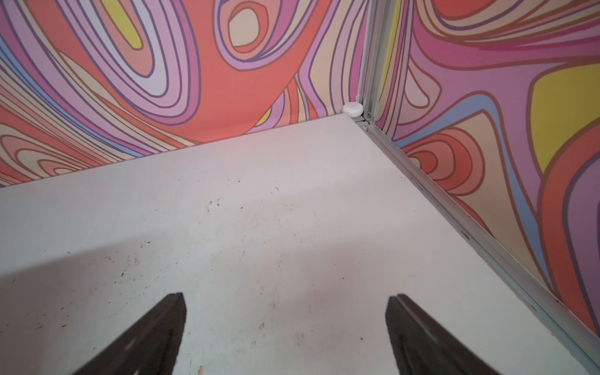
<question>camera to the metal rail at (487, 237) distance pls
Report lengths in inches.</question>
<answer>Roughly 10.8 in.</answer>
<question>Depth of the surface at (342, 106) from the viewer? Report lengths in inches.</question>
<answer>Roughly 20.8 in.</answer>
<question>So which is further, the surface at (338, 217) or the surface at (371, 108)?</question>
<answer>The surface at (371, 108).</answer>
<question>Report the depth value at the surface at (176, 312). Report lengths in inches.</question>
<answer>Roughly 3.4 in.</answer>
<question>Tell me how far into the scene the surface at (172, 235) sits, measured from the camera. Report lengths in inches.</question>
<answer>Roughly 12.0 in.</answer>
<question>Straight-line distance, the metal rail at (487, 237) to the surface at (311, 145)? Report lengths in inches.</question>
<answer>Roughly 11.7 in.</answer>
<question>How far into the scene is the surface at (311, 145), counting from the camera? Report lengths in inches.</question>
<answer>Roughly 16.7 in.</answer>
